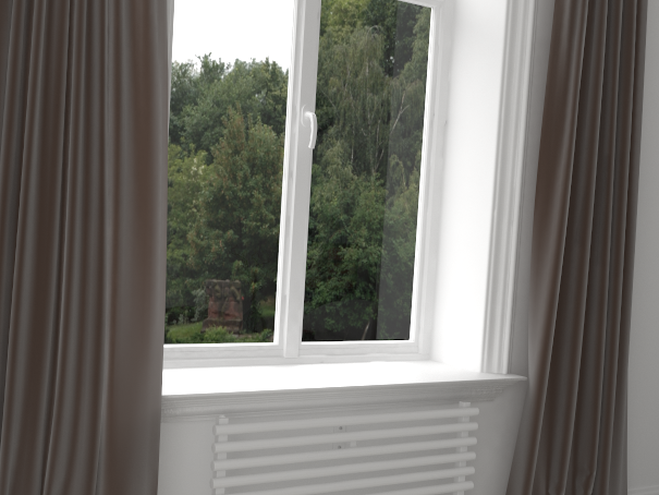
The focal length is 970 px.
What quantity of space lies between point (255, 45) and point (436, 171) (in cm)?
77

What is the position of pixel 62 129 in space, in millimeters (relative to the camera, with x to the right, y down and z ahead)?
(-609, -269, 2302)

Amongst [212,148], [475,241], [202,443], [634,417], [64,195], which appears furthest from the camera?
[634,417]

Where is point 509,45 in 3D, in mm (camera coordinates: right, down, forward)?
(586, -658, 3145)

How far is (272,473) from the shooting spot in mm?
2649

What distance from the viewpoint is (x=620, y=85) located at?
10.5 ft

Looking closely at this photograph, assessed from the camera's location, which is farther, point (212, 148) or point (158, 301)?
point (212, 148)

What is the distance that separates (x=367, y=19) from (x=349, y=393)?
4.16 ft

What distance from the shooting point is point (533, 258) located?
312 cm

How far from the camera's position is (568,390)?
3118 millimetres

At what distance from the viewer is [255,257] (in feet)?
10.2

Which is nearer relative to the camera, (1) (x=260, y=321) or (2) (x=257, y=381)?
(2) (x=257, y=381)

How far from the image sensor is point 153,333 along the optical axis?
2.43 metres

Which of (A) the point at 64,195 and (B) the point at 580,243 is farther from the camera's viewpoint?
(B) the point at 580,243

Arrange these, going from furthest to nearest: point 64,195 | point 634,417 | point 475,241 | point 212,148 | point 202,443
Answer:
point 634,417, point 475,241, point 212,148, point 202,443, point 64,195

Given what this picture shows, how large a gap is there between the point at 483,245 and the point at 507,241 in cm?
8

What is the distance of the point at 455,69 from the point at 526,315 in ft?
2.91

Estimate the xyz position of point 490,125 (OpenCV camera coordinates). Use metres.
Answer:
(0.53, -0.40, 3.18)

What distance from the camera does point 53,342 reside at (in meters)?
2.35

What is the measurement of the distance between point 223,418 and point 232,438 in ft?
0.44

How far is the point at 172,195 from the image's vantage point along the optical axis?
116 inches

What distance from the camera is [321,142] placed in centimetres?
320

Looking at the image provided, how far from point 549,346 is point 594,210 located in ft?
1.63
